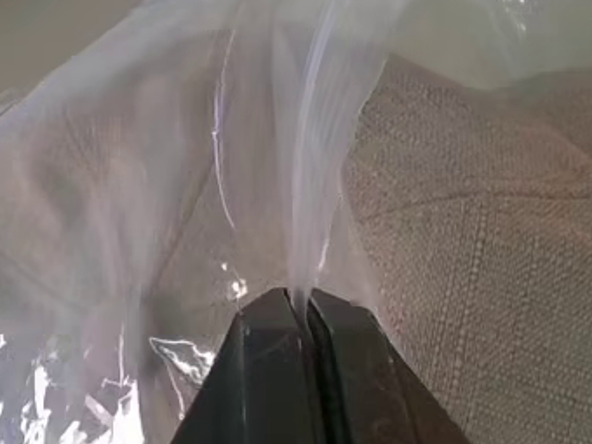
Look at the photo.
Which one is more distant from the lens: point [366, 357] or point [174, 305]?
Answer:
point [174, 305]
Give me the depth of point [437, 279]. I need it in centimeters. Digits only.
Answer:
12.9
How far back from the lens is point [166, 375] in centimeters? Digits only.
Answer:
12.0
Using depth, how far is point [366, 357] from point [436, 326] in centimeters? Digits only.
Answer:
5.5
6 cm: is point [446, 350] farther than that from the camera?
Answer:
Yes.
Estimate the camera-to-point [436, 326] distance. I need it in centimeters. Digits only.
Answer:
12.7
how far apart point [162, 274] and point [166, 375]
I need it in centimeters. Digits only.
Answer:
2.0
